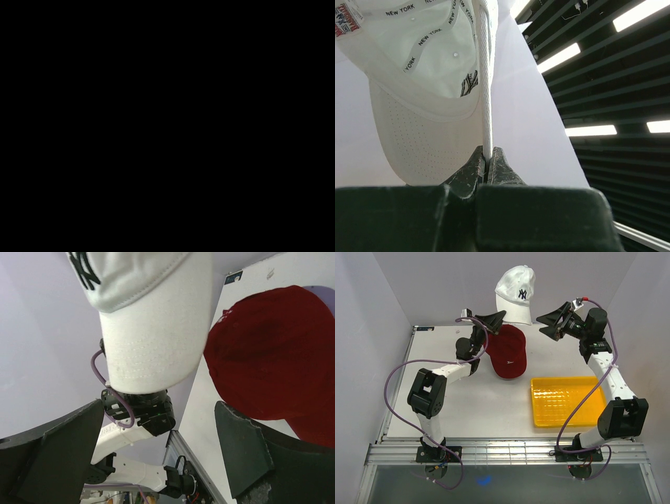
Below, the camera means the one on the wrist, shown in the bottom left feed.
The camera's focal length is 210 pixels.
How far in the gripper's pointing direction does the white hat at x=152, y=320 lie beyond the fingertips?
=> ~2.2 in
